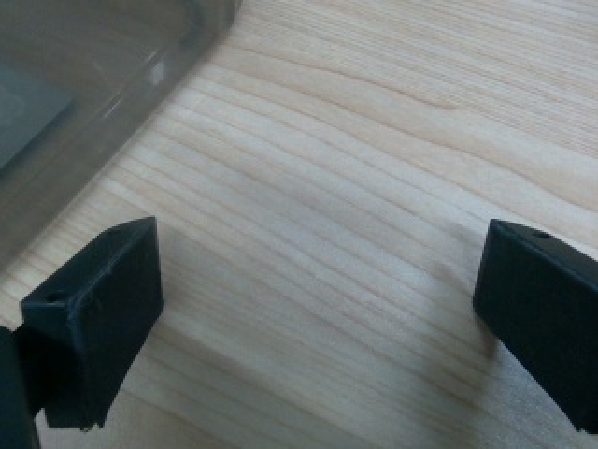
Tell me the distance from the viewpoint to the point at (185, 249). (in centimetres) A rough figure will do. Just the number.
11
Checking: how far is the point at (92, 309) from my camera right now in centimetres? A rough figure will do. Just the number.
6
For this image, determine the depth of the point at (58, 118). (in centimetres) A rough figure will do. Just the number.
12
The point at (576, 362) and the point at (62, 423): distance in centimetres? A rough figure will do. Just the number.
8
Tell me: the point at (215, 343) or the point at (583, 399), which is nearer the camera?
point at (583, 399)
